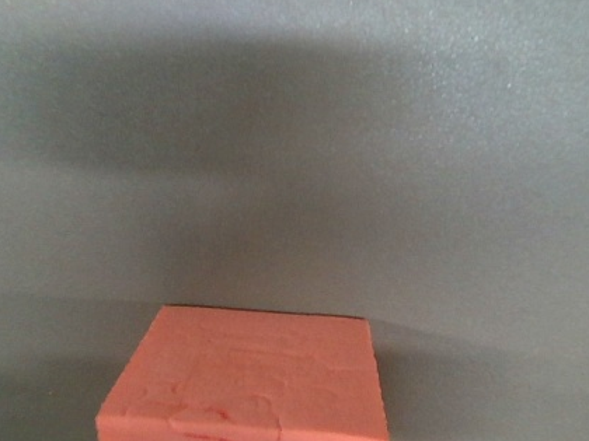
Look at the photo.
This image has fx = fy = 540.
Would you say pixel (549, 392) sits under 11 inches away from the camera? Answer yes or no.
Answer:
yes
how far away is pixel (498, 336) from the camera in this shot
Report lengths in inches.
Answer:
6.3 inches
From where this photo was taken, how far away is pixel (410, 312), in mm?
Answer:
159 millimeters
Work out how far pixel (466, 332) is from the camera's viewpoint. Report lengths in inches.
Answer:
6.3 inches
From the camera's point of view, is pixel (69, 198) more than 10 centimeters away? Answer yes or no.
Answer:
yes
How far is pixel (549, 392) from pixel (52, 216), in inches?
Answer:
6.2 inches
